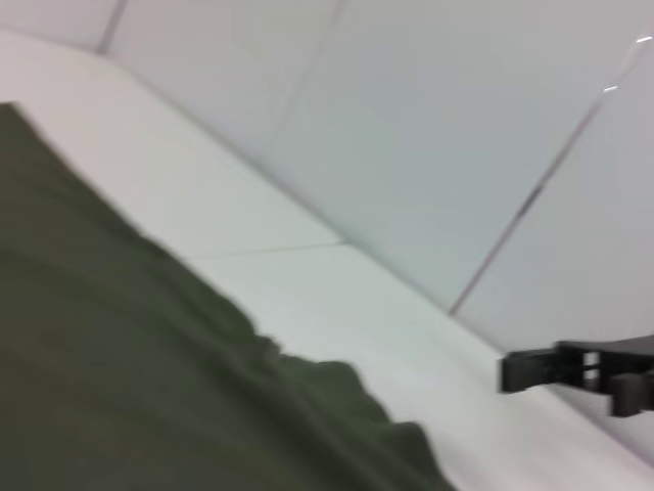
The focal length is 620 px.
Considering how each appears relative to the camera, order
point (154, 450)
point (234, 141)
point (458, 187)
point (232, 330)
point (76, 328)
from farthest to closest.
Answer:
1. point (234, 141)
2. point (458, 187)
3. point (232, 330)
4. point (76, 328)
5. point (154, 450)

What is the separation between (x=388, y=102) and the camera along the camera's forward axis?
0.867 meters

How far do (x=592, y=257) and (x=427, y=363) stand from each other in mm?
254

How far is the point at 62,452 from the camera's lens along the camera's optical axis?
1.072 feet

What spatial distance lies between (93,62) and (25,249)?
653 mm

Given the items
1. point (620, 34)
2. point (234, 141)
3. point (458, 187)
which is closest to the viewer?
point (620, 34)

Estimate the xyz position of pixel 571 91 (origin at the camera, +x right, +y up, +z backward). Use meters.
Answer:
(0.299, 0.188, -0.747)

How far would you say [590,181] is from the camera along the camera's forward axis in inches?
29.36

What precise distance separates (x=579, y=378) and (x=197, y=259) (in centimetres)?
35.2

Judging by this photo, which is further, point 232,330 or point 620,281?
point 620,281

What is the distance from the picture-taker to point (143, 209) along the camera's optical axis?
64.2 cm

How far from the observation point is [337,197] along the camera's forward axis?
92.1 cm

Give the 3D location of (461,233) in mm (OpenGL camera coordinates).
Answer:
(188, 21, -830)

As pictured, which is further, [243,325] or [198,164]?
[198,164]

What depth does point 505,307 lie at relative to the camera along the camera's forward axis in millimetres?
809

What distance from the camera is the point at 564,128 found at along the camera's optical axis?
755mm

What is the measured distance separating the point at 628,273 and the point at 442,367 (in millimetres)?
255

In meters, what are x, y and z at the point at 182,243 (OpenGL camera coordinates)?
(-0.137, 0.006, -0.618)

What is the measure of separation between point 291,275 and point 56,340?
1.057 feet

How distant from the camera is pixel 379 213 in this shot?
0.888 meters

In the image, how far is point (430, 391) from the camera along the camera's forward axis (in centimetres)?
61.2

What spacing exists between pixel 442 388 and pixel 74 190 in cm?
40.8

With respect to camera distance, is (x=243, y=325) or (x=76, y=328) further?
(x=243, y=325)
